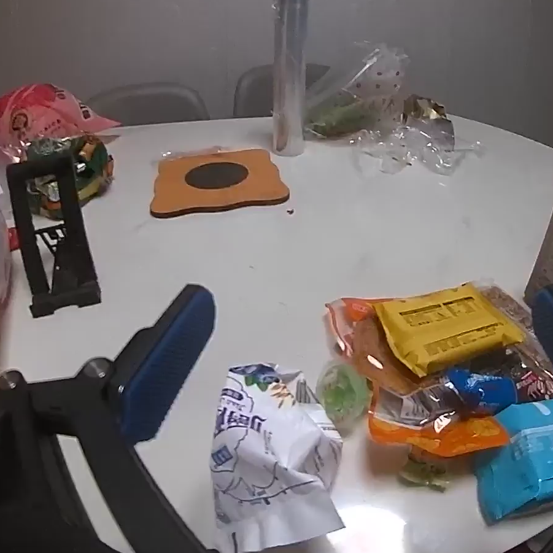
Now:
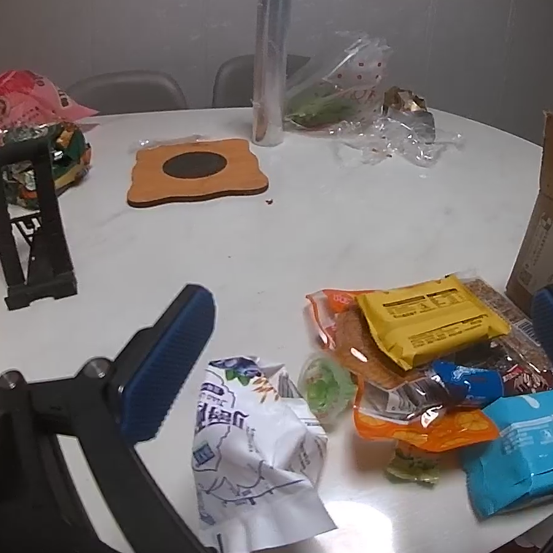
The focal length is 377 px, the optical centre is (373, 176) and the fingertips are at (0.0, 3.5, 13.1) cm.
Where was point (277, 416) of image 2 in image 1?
[294, 421]
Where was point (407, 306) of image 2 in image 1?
[423, 314]
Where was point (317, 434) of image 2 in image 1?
[332, 438]
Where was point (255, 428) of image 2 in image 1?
[271, 431]
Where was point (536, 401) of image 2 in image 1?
[547, 408]
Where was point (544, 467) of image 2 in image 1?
[552, 473]
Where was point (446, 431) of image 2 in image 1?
[458, 436]
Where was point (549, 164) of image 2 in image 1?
out of view
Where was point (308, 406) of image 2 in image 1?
[325, 411]
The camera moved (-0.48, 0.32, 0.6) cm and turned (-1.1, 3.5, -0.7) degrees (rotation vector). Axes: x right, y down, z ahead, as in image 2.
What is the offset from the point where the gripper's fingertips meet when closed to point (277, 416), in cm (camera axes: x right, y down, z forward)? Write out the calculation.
Match in image 1: (294, 421)
Lens distortion: too large to triangulate
Estimated depth ≈ 15.8 cm
Right of the camera ≈ -4.9 cm
Down from the camera ≈ 12.2 cm
From the fingertips = (right, down, depth) - fingertips = (-4.9, 12.2, 15.8) - (0.0, 3.5, 13.1) = (-4.9, 8.7, 2.7) cm
If I closed now, would that point be between the fingertips? no
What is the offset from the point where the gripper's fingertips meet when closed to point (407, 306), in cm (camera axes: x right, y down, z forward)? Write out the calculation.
Match in image 1: (423, 314)
Lens distortion: small
Without the rotation = (423, 314) rotated by (1.1, -3.5, 0.7) degrees = (398, 305)
Shift in x = 398 - 407 = -9 px, too small to triangulate
Estimated depth ≈ 25.6 cm
Right of the camera ≈ 2.4 cm
Down from the camera ≈ 9.3 cm
From the fingertips = (right, down, depth) - fingertips = (2.4, 9.3, 25.6) - (0.0, 3.5, 13.1) = (2.4, 5.8, 12.5) cm
If I closed now, would that point be between the fingertips? no
